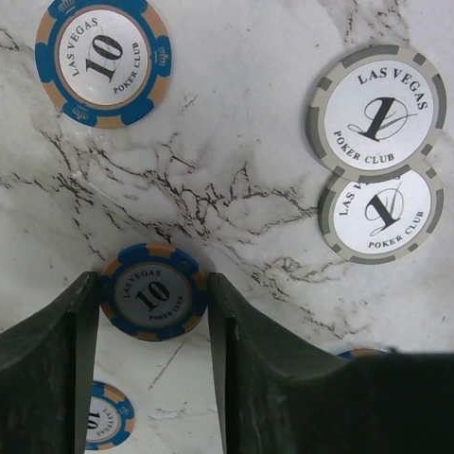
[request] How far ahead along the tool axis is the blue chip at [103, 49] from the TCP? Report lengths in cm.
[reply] 3.6 cm
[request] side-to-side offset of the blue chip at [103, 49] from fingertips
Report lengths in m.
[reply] 0.015 m to the left
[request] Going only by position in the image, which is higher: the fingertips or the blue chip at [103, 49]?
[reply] the blue chip at [103, 49]
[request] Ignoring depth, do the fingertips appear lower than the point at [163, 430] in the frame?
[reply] no
